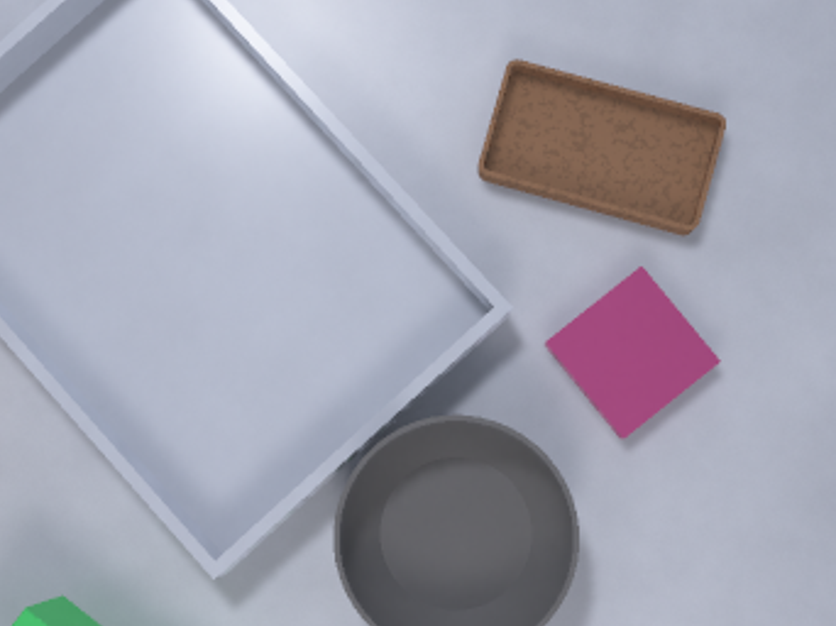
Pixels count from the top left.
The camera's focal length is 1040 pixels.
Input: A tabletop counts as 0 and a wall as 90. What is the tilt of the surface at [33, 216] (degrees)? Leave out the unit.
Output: 0
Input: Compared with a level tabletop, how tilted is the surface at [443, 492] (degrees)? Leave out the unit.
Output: 0
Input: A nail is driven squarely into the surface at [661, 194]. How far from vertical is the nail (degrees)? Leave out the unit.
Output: 0
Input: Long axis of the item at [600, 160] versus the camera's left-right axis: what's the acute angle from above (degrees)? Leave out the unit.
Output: 16
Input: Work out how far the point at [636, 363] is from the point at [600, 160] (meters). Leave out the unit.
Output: 0.09
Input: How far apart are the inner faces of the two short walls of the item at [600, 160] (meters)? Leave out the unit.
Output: 0.10
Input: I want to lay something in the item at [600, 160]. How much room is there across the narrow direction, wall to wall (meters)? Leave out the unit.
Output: 0.05
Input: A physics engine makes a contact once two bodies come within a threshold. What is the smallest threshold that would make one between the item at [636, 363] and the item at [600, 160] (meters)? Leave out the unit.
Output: 0.02
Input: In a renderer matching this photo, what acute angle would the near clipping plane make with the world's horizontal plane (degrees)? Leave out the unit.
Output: 9
